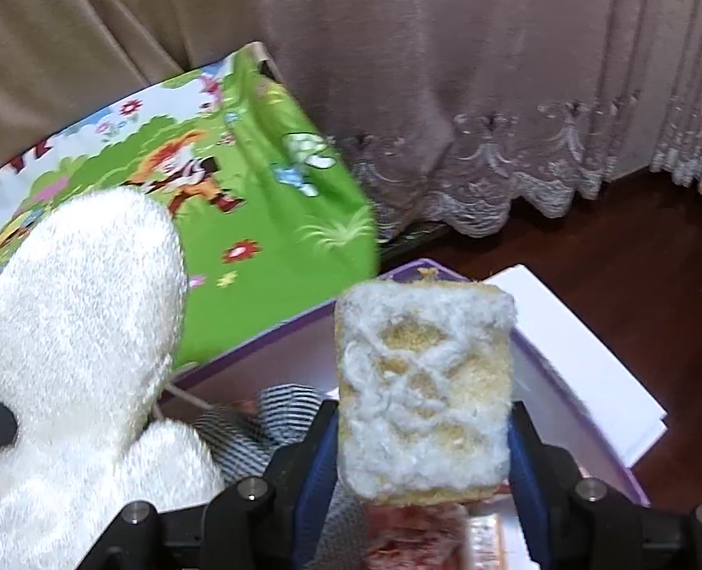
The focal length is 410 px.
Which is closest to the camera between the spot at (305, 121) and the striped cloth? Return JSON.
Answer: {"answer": "striped cloth"}
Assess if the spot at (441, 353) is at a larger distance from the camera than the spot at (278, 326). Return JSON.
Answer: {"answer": false}
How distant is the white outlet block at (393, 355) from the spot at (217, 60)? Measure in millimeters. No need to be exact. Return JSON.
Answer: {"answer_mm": null}
